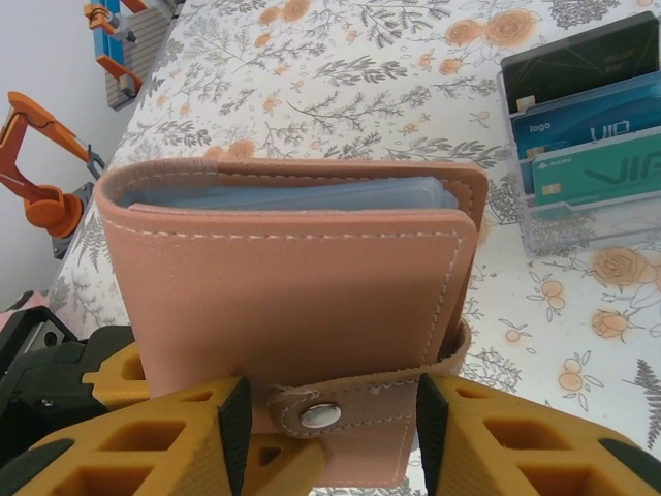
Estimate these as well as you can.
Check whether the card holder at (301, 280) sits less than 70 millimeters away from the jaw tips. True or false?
True
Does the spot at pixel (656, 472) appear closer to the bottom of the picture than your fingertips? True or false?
True
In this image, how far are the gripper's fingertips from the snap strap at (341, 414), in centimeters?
~0.9 centimeters
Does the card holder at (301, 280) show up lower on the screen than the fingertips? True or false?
False
